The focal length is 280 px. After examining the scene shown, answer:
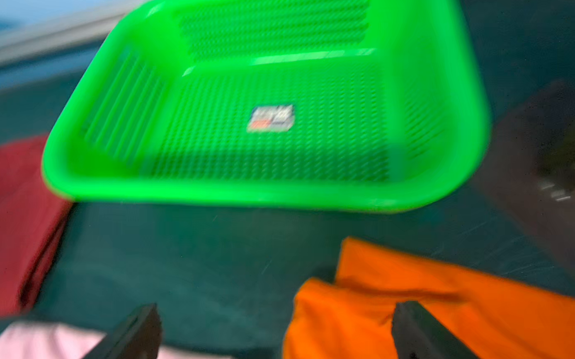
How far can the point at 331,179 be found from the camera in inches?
11.99

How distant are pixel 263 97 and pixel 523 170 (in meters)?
0.290

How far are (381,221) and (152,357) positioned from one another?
0.237 m

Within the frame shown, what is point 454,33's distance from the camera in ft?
0.797

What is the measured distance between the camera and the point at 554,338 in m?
0.219

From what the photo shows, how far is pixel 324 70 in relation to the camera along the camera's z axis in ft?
1.247

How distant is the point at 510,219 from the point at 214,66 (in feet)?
1.302

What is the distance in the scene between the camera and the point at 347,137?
1.067 ft

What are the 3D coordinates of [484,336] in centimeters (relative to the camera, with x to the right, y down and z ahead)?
(15.0, 11.1, 22.6)

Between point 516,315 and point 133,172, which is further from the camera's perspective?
point 133,172

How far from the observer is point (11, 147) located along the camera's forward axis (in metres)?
0.433

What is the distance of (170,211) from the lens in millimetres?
327

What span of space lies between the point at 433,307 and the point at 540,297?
0.078m

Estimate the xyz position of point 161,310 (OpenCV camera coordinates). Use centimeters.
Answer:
(-12.7, 12.2, 27.4)

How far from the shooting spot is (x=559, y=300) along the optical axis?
0.748 feet

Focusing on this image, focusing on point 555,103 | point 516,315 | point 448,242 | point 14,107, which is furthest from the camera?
point 14,107

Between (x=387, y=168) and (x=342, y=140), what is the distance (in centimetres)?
5.8

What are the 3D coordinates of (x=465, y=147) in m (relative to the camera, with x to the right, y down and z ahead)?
(0.122, -0.021, 0.200)

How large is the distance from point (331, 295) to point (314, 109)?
20.5 cm

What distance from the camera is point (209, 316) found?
10.41 inches

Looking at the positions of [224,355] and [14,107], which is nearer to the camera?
[224,355]

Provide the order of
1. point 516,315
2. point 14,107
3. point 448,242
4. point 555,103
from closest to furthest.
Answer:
point 516,315
point 448,242
point 555,103
point 14,107

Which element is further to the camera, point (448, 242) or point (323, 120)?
point (323, 120)
